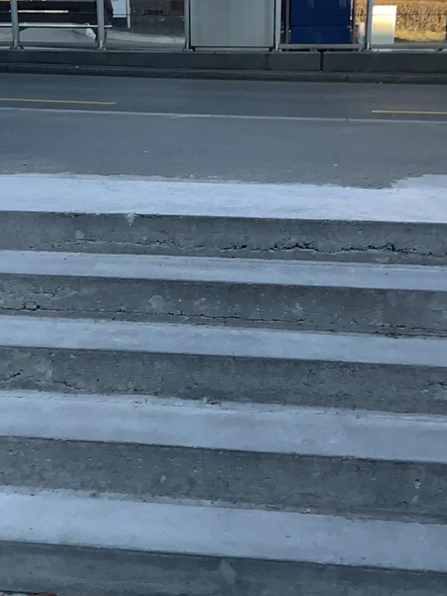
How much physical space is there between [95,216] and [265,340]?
93 centimetres

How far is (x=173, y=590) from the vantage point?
2.20 metres

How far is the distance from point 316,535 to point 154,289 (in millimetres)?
1077

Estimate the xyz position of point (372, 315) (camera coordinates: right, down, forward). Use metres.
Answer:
(0.52, 0.06, 2.73)

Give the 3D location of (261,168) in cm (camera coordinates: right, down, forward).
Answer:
(18, -62, 370)

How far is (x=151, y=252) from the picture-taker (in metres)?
2.98

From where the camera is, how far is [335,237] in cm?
297

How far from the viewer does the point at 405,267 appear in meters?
2.81

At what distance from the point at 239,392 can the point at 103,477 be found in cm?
50

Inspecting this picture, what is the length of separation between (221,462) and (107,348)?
22.4 inches

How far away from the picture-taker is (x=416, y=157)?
13.4 feet

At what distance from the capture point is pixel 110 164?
3746 millimetres

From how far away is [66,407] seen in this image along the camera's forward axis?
98.2 inches

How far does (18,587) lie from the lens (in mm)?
2244

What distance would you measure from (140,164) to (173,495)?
1.87 m

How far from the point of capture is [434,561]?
214 centimetres

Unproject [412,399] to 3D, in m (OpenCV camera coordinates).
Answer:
(0.60, 0.32, 2.51)
